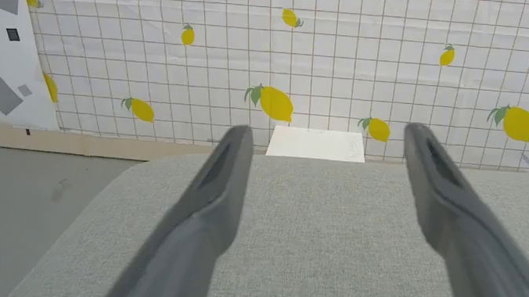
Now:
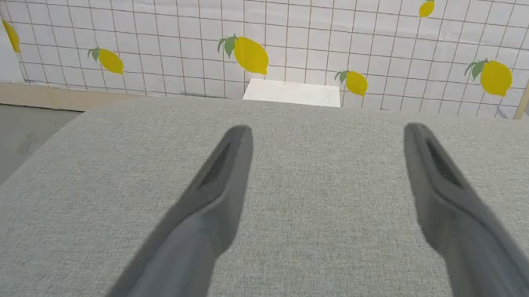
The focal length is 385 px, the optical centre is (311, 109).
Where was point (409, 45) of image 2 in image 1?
[431, 93]
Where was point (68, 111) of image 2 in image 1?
[99, 157]
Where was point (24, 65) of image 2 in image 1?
[60, 114]
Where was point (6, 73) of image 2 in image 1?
[43, 121]
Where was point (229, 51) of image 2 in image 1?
[255, 100]
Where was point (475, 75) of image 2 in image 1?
[497, 121]
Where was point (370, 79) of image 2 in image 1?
[392, 125]
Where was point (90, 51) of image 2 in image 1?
[123, 101]
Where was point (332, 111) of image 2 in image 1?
[362, 168]
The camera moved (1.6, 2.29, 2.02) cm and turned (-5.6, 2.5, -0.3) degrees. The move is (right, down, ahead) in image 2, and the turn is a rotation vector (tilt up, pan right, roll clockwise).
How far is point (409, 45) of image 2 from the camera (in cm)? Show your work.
Same point in image 1: (431, 93)
Lens distortion: small
With the camera's turn undone = (431, 93) rotated by (5.6, -2.5, 0.3) degrees = (414, 56)
Disparity in y = 56 - 45 = 11 px
Pixels from centre = 56 - 109 = -53 px
Depth = (focal length * move down - pixels from centre * move ahead) / disparity = (385 * 2.29 - (-53) * 2.02) / 11 = (881.65 - (-107.06)) / 11 = 988.71 / 11 = 89.9 cm
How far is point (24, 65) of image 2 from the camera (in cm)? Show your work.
Same point in image 1: (60, 114)
Lens distortion: too large to triangulate
Estimated depth: about 96.1 cm
